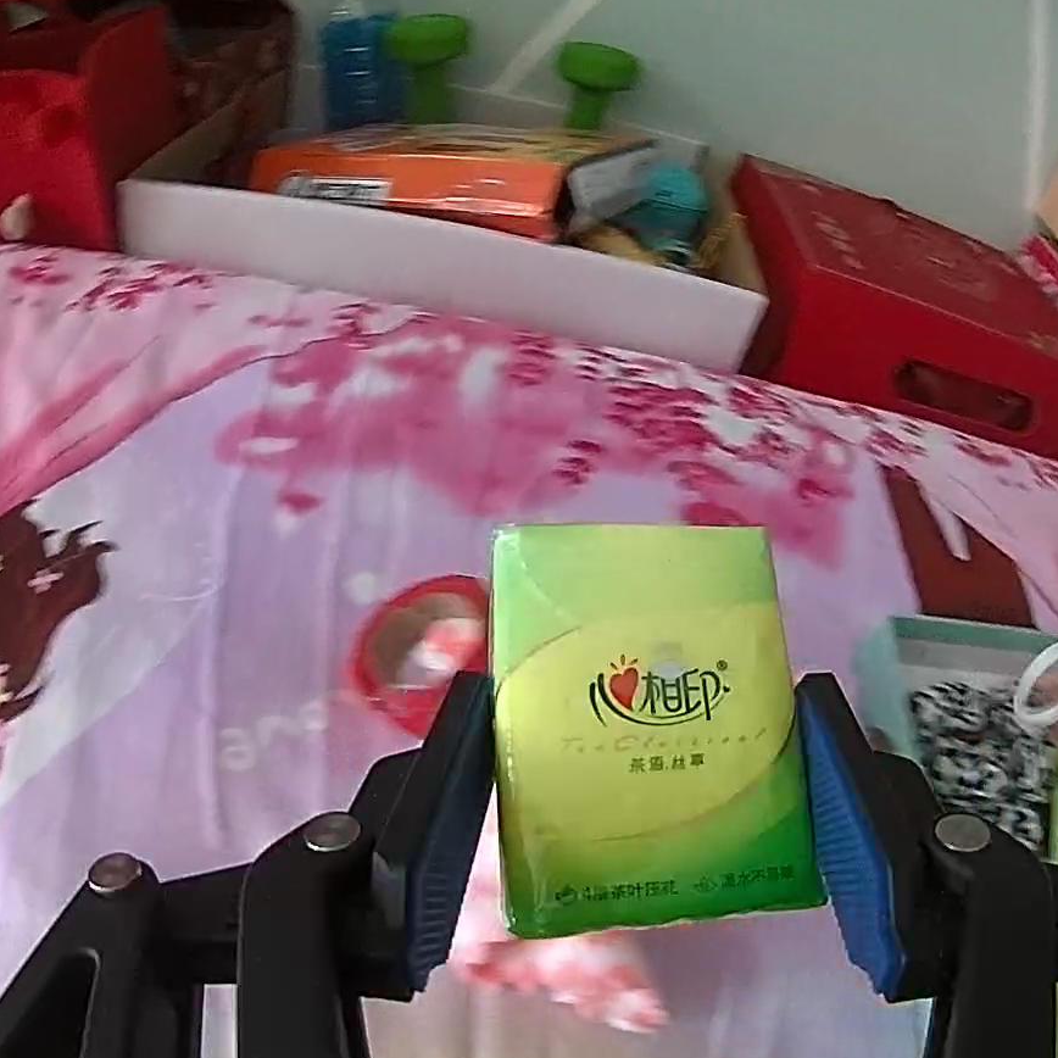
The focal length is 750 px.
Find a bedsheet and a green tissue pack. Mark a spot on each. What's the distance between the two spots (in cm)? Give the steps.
Bedsheet: pixel (34, 545), depth: about 21.3 cm
Green tissue pack: pixel (644, 716), depth: about 10.3 cm
Difference in the image plane: about 22.6 cm
Depth difference = 21.3 - 10.3 = 11.0 cm
Total distance = sqrt(difference in the image plane^2 + depth difference^2) = sqrt(22.6^2 + 11.0^2) = 25.1 cm
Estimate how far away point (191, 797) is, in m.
0.180
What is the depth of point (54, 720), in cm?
17.5
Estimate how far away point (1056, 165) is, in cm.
66.2
